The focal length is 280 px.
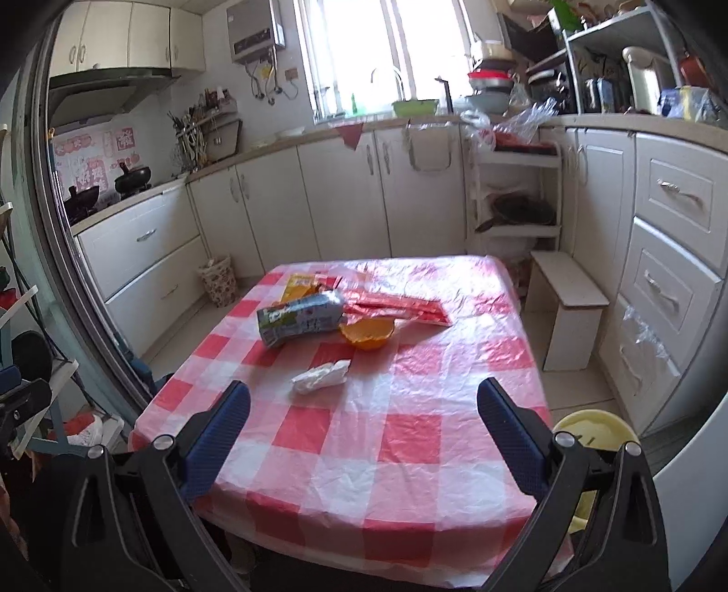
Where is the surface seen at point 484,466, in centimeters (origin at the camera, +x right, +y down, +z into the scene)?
(10.4, 14.0, 19.5)

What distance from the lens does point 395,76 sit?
1342mm

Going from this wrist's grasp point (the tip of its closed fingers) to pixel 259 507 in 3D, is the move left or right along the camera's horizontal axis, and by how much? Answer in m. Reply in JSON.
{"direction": "left", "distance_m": 0.097}

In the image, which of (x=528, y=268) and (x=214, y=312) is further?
(x=214, y=312)

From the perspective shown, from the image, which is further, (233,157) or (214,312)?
(214,312)

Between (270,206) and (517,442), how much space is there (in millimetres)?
1502

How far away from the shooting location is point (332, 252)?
1440 mm

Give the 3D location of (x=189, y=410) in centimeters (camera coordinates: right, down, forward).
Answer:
(-23.1, 13.9, 30.0)

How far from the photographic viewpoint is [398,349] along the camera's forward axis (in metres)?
0.361

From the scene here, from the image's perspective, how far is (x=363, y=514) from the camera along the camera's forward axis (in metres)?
0.178

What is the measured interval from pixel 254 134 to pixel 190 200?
68.4cm

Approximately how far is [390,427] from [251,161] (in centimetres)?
143.3

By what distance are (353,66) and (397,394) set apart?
1989 mm

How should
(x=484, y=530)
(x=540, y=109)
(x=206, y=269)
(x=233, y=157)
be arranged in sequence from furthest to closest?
(x=206, y=269) → (x=233, y=157) → (x=540, y=109) → (x=484, y=530)

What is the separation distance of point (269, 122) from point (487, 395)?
2085mm

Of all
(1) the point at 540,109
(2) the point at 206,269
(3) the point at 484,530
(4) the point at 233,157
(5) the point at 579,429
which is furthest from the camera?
(2) the point at 206,269

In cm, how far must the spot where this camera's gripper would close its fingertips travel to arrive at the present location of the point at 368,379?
20.0

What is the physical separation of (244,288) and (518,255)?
152.7cm

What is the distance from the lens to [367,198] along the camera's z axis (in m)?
1.247

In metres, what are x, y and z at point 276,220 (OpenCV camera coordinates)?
(-0.462, -0.451, 1.391)

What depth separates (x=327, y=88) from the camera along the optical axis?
144.7cm

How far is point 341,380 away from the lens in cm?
32.3

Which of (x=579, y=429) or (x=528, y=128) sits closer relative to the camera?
(x=579, y=429)

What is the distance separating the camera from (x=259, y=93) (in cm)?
143.5

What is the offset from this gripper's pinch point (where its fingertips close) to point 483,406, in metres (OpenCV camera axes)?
(0.047, 0.004, -0.030)

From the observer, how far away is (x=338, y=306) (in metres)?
0.392

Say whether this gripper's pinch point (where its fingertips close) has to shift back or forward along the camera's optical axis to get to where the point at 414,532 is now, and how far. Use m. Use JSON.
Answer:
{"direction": "forward", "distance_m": 0.030}
